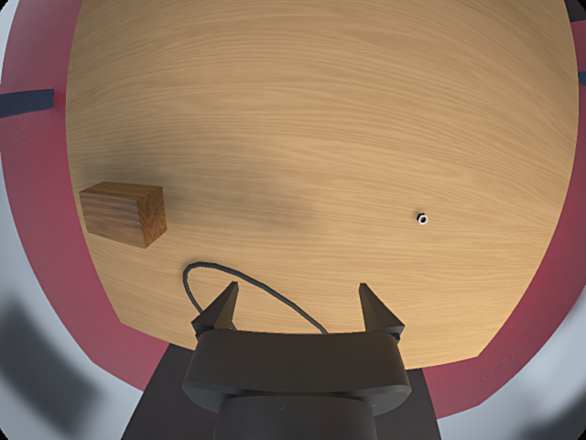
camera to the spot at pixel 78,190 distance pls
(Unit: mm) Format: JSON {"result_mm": 212}
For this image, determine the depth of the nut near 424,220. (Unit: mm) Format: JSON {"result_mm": 189}
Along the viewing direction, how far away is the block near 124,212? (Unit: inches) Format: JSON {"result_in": 6.6}
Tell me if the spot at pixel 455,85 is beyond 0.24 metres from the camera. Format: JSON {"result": false}
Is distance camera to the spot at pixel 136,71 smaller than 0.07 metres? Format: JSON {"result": false}
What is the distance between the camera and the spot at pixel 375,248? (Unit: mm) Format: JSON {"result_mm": 208}
